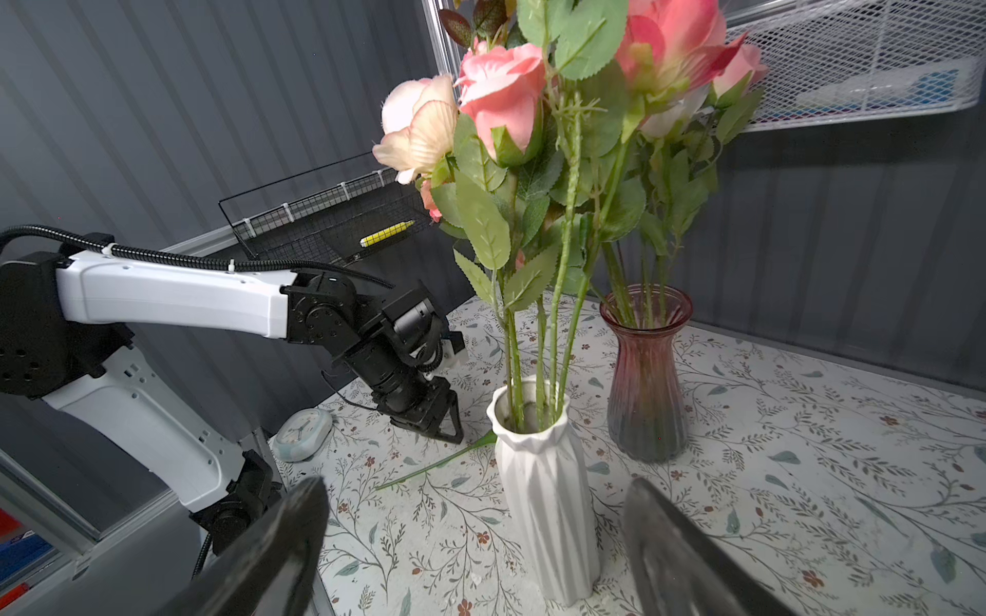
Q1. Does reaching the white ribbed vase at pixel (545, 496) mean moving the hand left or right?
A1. Right.

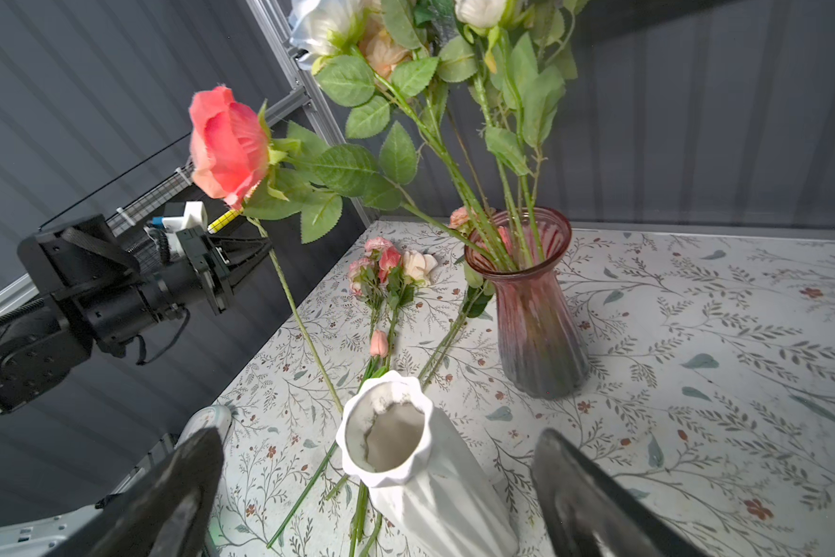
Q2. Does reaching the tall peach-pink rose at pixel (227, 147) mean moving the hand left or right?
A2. Left.

